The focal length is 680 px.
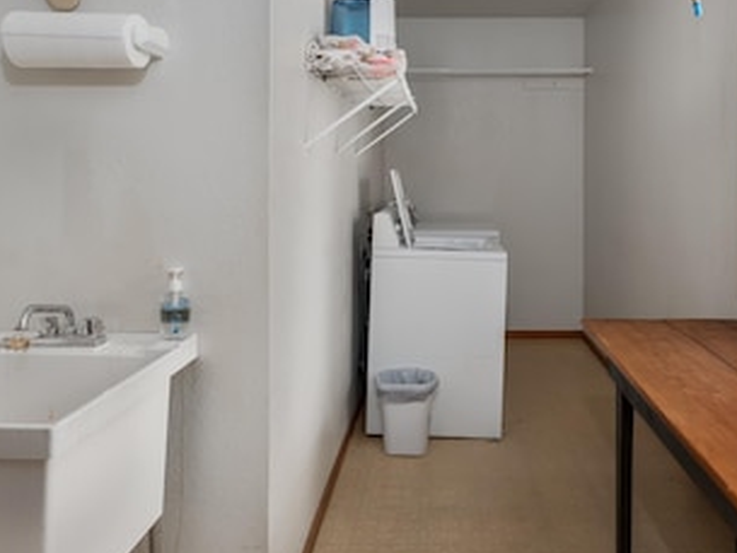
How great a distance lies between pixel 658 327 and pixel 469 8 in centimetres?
316

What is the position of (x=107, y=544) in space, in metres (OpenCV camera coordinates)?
(-0.50, 0.51, 1.48)

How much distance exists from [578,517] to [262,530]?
1.29m

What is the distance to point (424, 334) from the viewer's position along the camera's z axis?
3.37 metres

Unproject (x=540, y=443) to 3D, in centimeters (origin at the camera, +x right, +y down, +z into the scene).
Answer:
(82, 77, 328)

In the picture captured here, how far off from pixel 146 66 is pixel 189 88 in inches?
4.7

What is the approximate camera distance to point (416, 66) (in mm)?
5004

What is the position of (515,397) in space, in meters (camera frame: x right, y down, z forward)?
(0.85, 0.67, 3.93)

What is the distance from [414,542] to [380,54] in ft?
5.69

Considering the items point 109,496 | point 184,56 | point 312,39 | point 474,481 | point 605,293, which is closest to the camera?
point 109,496

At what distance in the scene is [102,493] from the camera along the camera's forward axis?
1.44 m

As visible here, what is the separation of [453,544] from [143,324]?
1.33 metres

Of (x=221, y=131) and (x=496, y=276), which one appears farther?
(x=496, y=276)

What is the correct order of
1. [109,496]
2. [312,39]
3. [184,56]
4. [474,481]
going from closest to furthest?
1. [109,496]
2. [184,56]
3. [312,39]
4. [474,481]

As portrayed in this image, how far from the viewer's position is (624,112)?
385cm

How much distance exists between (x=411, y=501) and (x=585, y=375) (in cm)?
189

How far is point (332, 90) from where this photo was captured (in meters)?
2.77

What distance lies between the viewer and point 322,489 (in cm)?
277

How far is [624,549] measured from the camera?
2.23 metres

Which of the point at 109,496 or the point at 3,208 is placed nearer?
the point at 109,496

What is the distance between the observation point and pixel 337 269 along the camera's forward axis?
304cm

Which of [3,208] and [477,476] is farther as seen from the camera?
[477,476]

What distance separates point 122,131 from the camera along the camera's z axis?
1.80 meters
